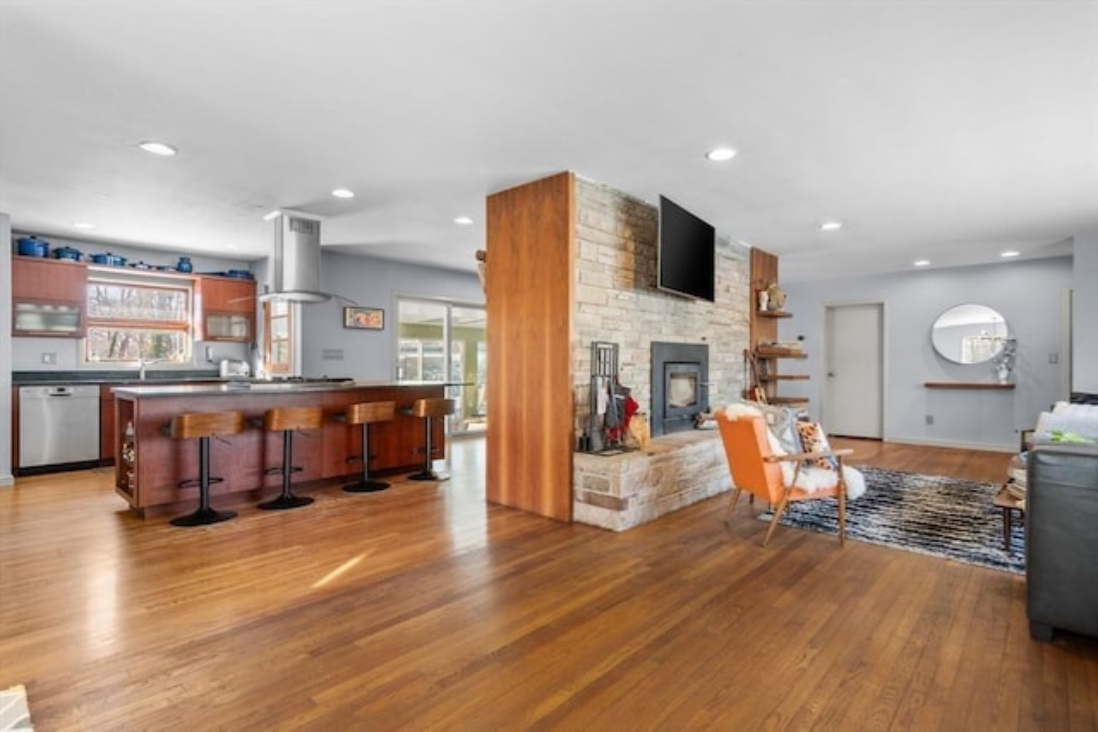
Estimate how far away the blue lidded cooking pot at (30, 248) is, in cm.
582.0
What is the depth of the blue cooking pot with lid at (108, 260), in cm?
628.1
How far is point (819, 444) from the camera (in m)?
4.11
